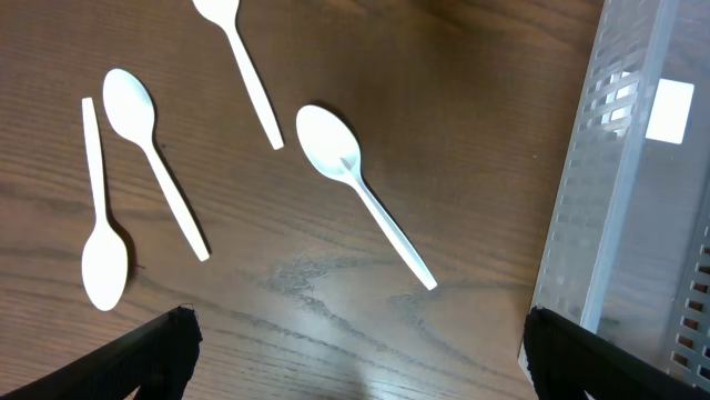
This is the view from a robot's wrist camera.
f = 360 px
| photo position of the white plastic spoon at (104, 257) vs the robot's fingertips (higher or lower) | higher |
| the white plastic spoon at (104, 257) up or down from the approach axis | down |
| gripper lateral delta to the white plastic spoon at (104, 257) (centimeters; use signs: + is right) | -19.9 |
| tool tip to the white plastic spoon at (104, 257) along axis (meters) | 0.162 |
